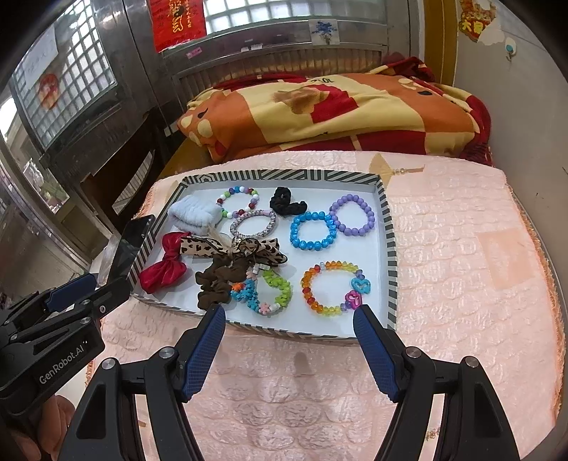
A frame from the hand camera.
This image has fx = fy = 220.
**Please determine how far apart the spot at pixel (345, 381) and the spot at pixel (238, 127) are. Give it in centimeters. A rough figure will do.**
That's roughly 38 cm.

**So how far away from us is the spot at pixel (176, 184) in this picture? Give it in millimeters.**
370 mm, roughly.

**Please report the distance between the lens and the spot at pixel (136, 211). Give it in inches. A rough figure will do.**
Approximately 19 in.

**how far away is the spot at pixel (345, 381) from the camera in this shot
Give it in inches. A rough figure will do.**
7 in or so.

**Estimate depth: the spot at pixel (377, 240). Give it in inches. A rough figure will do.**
It's roughly 10 in from the lens.

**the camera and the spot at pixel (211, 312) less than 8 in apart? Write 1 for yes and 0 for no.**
1

